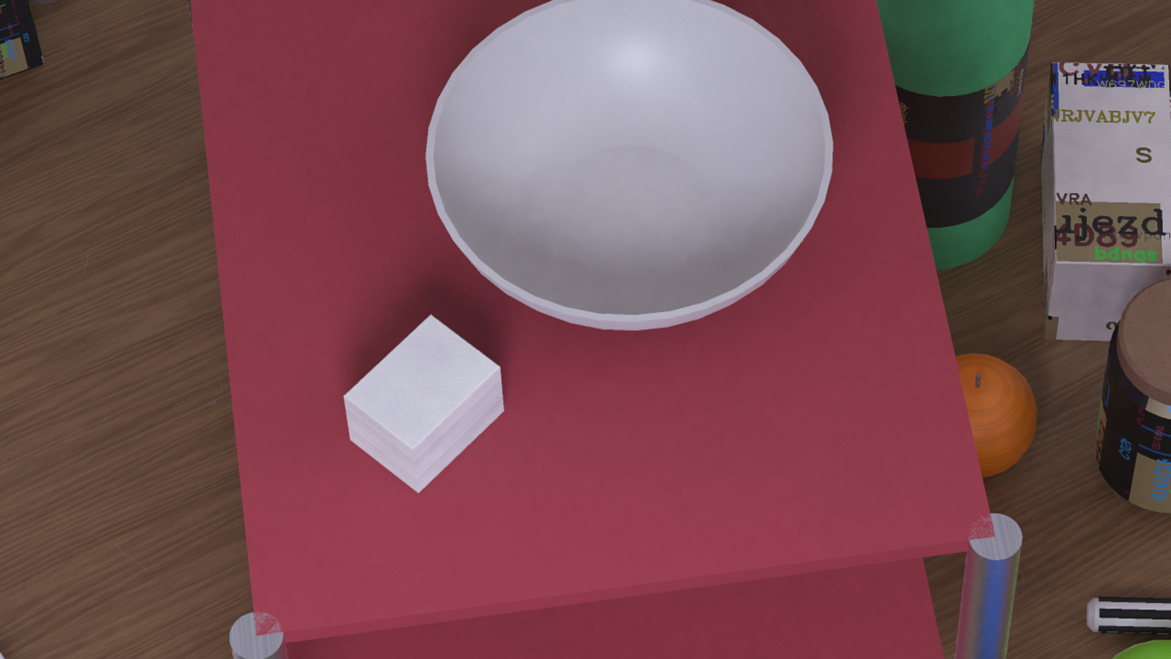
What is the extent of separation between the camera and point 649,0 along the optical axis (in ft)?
5.132

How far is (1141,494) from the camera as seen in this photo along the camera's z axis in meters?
1.931

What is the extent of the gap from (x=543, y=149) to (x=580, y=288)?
0.068m

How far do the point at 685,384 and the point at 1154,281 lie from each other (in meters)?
0.500

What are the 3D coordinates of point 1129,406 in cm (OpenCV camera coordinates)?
(26.2, 3.7, 187.8)

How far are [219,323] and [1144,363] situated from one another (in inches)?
19.11

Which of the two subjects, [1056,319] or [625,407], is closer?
[625,407]

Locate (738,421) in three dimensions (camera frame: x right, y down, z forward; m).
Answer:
(0.059, 0.036, 1.508)

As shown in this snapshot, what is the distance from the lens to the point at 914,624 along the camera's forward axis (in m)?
1.683

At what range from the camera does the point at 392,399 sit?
147.9cm

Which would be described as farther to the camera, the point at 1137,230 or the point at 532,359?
the point at 1137,230

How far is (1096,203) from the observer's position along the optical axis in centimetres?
195.8

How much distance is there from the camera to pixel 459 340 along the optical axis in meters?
1.492

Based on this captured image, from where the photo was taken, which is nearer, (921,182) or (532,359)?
(532,359)

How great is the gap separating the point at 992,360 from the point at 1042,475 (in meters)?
0.069

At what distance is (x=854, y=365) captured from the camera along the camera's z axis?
1.521 meters

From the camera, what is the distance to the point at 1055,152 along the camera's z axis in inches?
77.78
